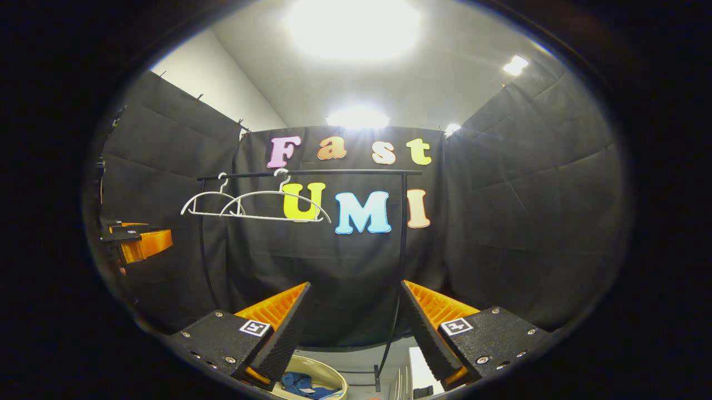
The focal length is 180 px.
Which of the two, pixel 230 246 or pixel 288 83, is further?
pixel 288 83

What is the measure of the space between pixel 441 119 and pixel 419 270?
270.9 centimetres

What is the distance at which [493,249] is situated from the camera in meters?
0.67

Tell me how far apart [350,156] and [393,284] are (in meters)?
1.06

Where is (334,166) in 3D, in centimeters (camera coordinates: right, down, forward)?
(-16.1, -30.7, 124.6)

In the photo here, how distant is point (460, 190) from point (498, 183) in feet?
1.12

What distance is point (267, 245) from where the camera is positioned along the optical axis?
108.6 centimetres

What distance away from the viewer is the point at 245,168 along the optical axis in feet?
3.98

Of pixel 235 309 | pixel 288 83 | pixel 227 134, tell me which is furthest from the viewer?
pixel 288 83

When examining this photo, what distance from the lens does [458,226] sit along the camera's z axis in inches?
39.80

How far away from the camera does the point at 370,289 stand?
1.04m

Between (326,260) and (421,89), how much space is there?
2.50 metres

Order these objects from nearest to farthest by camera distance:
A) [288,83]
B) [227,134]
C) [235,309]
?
[235,309] < [227,134] < [288,83]

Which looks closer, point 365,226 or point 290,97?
point 365,226

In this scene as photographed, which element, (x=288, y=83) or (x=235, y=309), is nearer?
(x=235, y=309)

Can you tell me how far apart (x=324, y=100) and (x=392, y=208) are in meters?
2.13

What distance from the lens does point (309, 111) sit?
2.39 meters

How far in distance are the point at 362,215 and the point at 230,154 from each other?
48.59 inches

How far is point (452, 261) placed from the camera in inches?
38.90

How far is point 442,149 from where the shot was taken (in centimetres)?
124.8

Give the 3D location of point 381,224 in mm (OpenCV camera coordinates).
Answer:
(158, 149, 1120)

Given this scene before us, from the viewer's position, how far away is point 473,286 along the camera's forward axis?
0.74 metres

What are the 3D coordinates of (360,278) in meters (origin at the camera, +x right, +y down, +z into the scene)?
(0.024, 0.540, 1.051)
